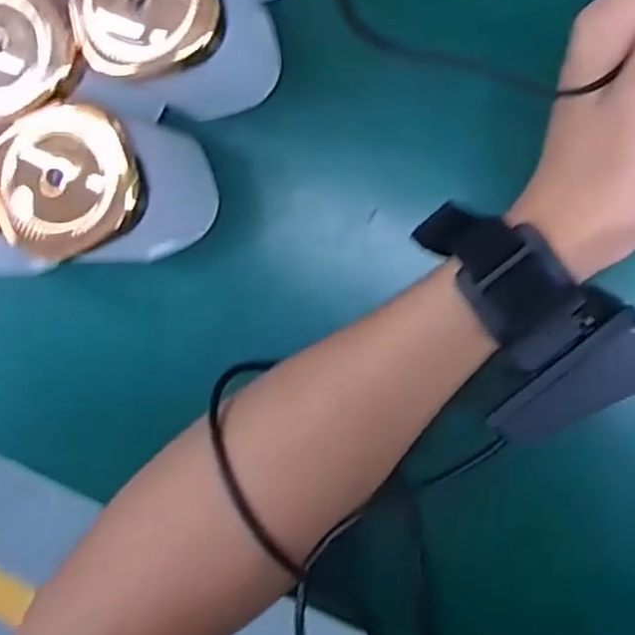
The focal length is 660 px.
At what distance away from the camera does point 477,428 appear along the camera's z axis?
272mm

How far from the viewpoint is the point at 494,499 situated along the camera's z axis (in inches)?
13.07

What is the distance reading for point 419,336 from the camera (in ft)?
0.806

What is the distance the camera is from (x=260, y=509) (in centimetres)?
25.6

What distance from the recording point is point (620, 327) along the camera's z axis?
0.766 ft

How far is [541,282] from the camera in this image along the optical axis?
0.224 m

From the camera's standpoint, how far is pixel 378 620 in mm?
307

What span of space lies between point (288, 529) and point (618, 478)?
0.168 m

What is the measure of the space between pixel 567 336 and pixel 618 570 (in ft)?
0.482

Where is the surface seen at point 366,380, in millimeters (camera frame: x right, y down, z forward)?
(21, 21, 253)

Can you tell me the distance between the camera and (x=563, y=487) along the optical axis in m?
0.329

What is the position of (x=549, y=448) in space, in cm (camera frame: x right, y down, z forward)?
(11.6, 6.1, 32.8)

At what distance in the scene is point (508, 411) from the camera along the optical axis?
0.828ft

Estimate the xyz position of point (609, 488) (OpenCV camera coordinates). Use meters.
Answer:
(0.144, 0.080, 0.325)
